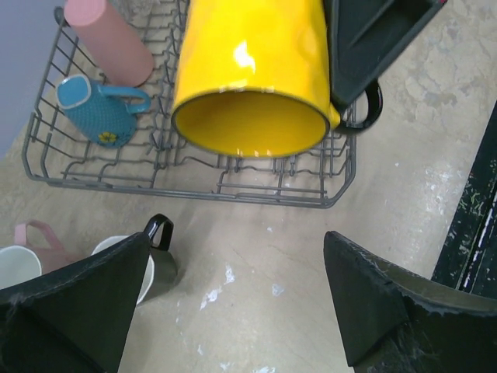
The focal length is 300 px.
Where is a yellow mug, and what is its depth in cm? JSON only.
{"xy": [252, 85], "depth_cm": 12.4}
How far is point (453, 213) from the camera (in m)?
0.420
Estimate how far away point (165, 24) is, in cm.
55.2
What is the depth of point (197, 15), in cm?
14.2
